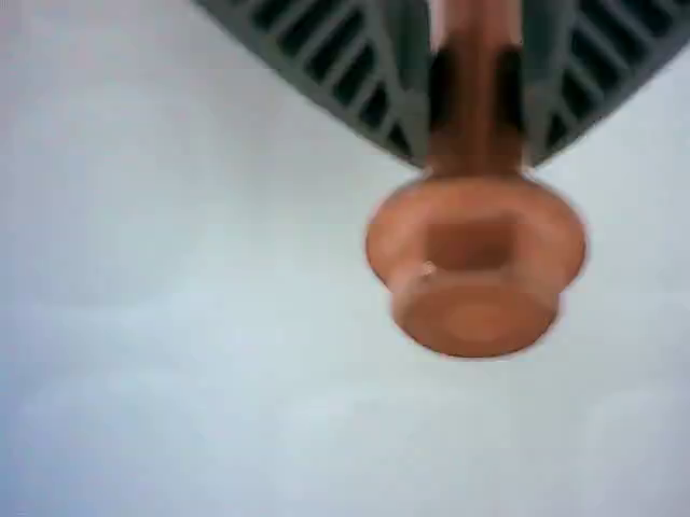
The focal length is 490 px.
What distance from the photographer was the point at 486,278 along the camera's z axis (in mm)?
69

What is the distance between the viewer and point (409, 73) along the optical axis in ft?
0.232

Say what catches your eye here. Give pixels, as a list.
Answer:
- bolt [474, 264]

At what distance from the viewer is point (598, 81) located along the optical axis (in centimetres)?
6.9
